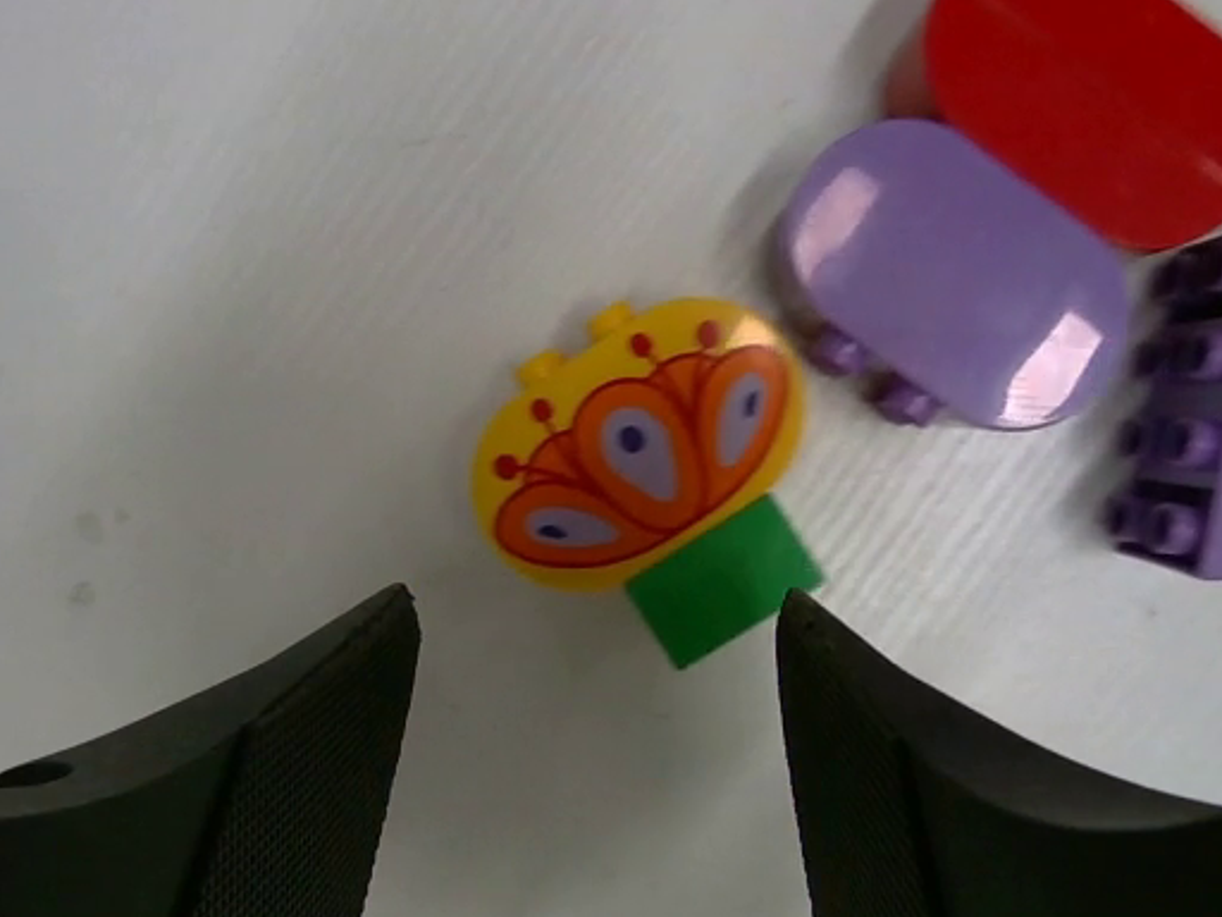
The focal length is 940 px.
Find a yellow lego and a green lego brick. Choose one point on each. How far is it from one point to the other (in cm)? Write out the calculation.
Yellow lego: pixel (638, 442), depth ≈ 16.5 cm
Green lego brick: pixel (729, 581), depth ≈ 16.7 cm
Difference in the image plane ≈ 2.9 cm
Depth difference = 16.7 - 16.5 = 0.2 cm
Straight-line distance = sqrt(difference in the image plane^2 + depth difference^2) = sqrt(2.9^2 + 0.2^2) = 2.9 cm
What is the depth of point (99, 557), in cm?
20.4
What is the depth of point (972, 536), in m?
0.195
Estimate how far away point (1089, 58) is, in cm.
15.5
